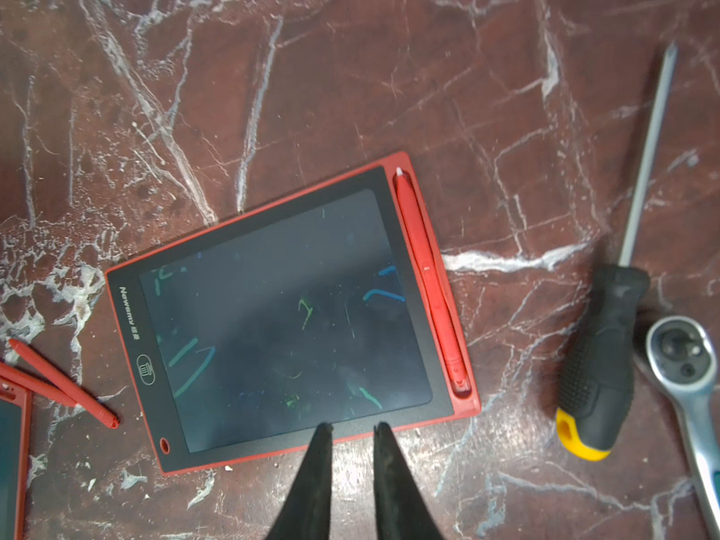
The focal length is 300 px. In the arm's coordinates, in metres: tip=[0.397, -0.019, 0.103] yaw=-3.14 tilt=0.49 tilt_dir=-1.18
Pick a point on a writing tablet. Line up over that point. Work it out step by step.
Writing tablet: at (278, 336)
Spot straight below the gripper: (381, 357)
Offset right in the picture: about -0.065 m
Offset up in the picture: about 0.007 m
Picture right, in the arm's axes = (cos(yaw), sin(yaw)) = (cos(-3.14), sin(-3.14)) = (-1.000, -0.002)
Picture up, in the arm's axes = (-sin(yaw), cos(yaw)) = (0.002, -1.000)
Move = offset right * picture right + offset up * picture up = -0.065 * (-1.000, -0.002) + 0.007 * (0.002, -1.000) = (0.065, -0.007) m
Target = tip + move = (0.397, -0.019) + (0.065, -0.007) = (0.462, -0.026) m
Distance to move = sqrt(0.065^2 + (-0.007)^2) = 0.065 m
Lined up to begin with (within 0.02 m)? 0.065 >= 0.02, so no
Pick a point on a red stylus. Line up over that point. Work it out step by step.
Red stylus: at (407, 201)
Spot straight below the gripper: (381, 357)
Offset right in the picture: about 0.015 m
Offset up in the picture: about 0.084 m
Picture right, in the arm's axes = (cos(yaw), sin(yaw)) = (cos(-3.14), sin(-3.14)) = (-1.000, -0.002)
Picture up, in the arm's axes = (-sin(yaw), cos(yaw)) = (0.002, -1.000)
Move = offset right * picture right + offset up * picture up = 0.015 * (-1.000, -0.002) + 0.084 * (0.002, -1.000) = (-0.015, -0.084) m
Target = tip + move = (0.397, -0.019) + (-0.015, -0.084) = (0.382, -0.103) m
Distance to move = sqrt((-0.015)^2 + (-0.084)^2) = 0.085 m
Lined up to begin with (within 0.02 m)? 0.085 >= 0.02, so no
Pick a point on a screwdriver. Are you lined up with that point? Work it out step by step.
Screwdriver: at (596, 375)
Spot straight below the gripper: (381, 357)
Offset right in the picture: about 0.102 m
Offset up in the picture: about 0.004 m
Picture right, in the arm's axes = (cos(yaw), sin(yaw)) = (cos(-3.14), sin(-3.14)) = (-1.000, -0.002)
Picture up, in the arm's axes = (-sin(yaw), cos(yaw)) = (0.002, -1.000)
Move = offset right * picture right + offset up * picture up = 0.102 * (-1.000, -0.002) + 0.004 * (0.002, -1.000) = (-0.102, -0.004) m
Target = tip + move = (0.397, -0.019) + (-0.102, -0.004) = (0.295, -0.023) m
Distance to move = sqrt((-0.102)^2 + (-0.004)^2) = 0.102 m
Lined up (within 0.02 m)? 0.102 >= 0.02, so no
